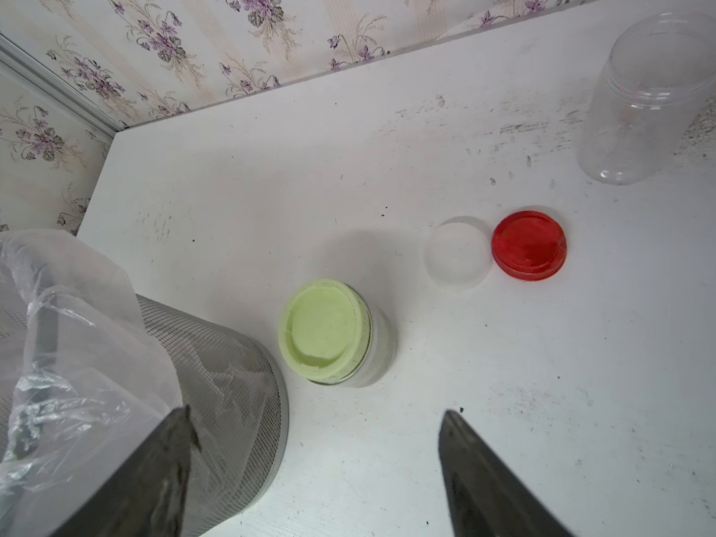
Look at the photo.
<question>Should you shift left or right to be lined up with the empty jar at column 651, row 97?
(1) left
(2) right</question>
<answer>(2)</answer>
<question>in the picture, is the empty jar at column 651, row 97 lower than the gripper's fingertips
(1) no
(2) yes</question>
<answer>(1)</answer>
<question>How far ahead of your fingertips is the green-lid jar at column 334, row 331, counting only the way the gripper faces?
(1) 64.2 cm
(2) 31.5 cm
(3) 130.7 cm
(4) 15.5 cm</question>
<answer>(4)</answer>
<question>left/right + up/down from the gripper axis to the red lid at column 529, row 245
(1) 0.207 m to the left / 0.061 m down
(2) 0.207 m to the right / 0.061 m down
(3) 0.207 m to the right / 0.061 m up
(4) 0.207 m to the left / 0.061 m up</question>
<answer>(2)</answer>
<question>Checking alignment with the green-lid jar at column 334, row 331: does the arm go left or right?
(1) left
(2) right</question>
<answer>(2)</answer>
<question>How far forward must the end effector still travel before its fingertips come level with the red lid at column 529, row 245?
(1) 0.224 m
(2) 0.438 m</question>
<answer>(1)</answer>
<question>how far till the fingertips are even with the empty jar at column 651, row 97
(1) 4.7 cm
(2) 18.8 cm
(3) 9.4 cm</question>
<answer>(2)</answer>
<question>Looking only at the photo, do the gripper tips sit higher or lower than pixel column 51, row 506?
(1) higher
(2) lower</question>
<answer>(1)</answer>
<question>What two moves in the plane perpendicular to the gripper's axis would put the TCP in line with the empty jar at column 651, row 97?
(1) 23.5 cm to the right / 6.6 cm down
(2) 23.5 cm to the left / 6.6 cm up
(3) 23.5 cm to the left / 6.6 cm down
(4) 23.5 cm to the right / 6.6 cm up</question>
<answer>(4)</answer>
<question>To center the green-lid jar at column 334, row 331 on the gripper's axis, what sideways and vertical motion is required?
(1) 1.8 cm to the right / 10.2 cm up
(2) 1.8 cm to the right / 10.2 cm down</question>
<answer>(2)</answer>
